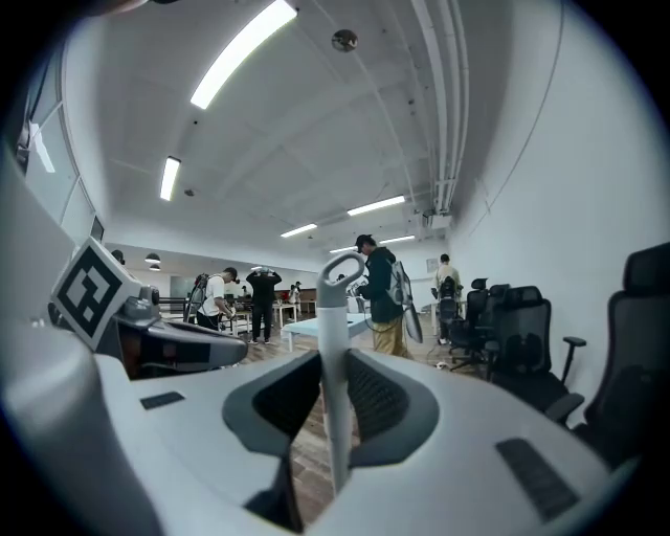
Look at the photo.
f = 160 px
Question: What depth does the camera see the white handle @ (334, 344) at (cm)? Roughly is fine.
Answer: Approximately 10 centimeters.

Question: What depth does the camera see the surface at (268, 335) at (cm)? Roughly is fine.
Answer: Approximately 336 centimeters.

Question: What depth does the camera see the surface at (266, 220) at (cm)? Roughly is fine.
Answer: Approximately 458 centimeters.

